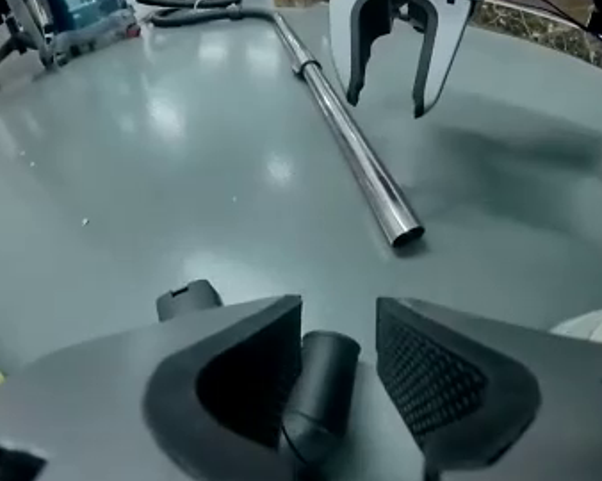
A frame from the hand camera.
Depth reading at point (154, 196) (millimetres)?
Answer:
305
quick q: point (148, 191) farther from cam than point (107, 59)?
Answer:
no
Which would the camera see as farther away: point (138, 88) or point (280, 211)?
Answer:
point (138, 88)
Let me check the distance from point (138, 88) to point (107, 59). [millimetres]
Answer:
394
